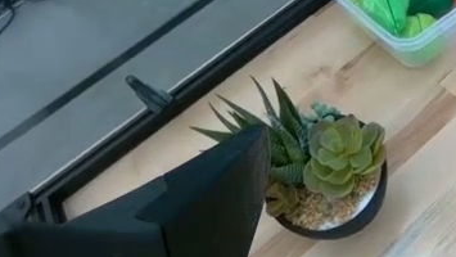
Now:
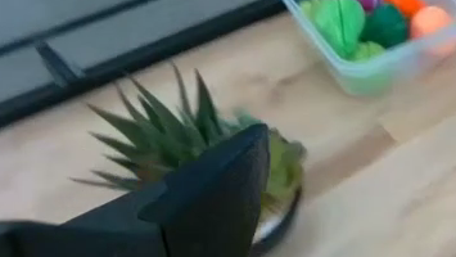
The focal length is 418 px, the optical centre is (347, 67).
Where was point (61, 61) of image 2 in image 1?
[151, 90]
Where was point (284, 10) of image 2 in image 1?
[331, 1]
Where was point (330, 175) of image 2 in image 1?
[408, 144]
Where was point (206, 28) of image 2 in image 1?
[264, 33]
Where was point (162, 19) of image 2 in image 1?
[213, 25]
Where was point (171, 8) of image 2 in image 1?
[218, 12]
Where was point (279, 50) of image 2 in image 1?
[334, 39]
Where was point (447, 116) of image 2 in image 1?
out of view
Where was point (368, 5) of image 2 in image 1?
out of view
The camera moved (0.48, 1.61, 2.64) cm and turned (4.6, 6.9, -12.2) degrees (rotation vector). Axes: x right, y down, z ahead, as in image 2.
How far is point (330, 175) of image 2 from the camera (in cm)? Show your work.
Match in image 1: (408, 144)
Lens distortion: small
Without the rotation = (408, 144) rotated by (-4.6, -6.9, 12.2) degrees = (337, 184)
Disparity in y = 184 - 175 = 9 px, too small to triangulate
Estimated depth ≈ 36.1 cm
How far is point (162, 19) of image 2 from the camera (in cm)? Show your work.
Match in image 1: (213, 25)
Lens distortion: small
Without the rotation = (213, 25) rotated by (-4.6, -6.9, 12.2) degrees = (166, 23)
Disparity in x = 166 - 162 = 4 px, too small to triangulate
Estimated depth ≈ 181.2 cm
